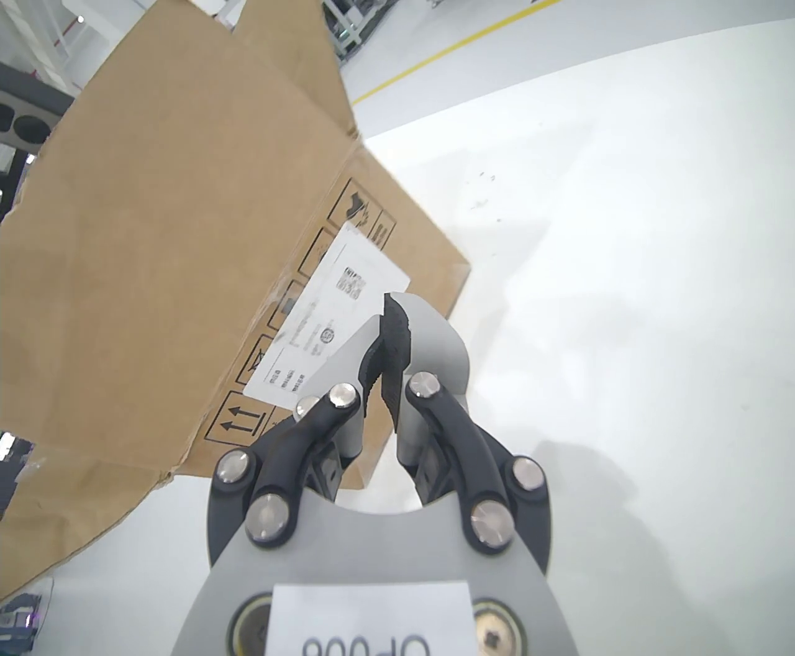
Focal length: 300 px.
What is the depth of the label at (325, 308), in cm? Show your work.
Real size ≈ 12.8 cm
Opposite edges: (245, 393), (380, 251)
Size in the image = √((380 - 245)² + (393 - 251)²) = 196 px
Distance from the camera = focal length · real size / size in the image = 300 · 12.8 / 196 = 19.6 cm
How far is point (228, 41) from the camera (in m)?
0.135
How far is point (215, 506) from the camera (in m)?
0.061
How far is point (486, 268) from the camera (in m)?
0.274
